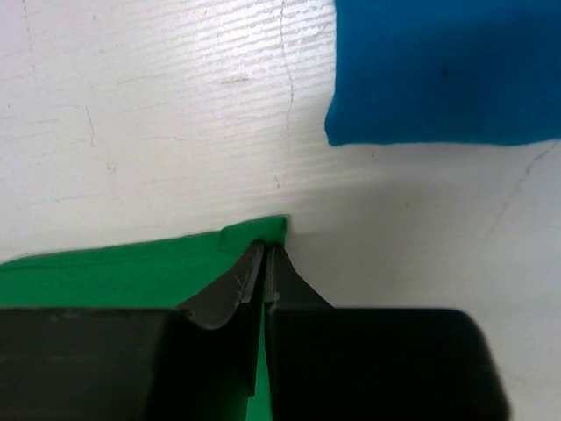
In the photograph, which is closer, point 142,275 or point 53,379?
point 53,379

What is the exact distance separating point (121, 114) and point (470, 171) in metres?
0.141

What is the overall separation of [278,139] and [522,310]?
0.400ft

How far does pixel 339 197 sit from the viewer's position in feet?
0.455

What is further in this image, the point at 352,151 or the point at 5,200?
the point at 5,200

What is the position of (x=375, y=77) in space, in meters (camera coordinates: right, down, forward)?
(0.022, -0.033, 0.081)

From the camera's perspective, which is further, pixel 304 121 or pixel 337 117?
pixel 304 121

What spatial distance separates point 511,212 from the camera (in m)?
0.127

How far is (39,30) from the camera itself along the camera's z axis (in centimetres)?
13.9

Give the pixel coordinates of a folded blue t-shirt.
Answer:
(447, 70)

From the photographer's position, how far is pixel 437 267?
14.0 centimetres

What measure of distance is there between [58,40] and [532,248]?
0.206 meters

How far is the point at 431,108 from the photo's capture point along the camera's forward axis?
0.271ft

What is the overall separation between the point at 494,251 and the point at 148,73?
15.4cm

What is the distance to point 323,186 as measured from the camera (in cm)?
13.8

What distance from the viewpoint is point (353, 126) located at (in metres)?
0.090

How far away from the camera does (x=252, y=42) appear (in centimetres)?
12.4

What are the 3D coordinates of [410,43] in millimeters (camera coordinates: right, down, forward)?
(30, -39, 78)
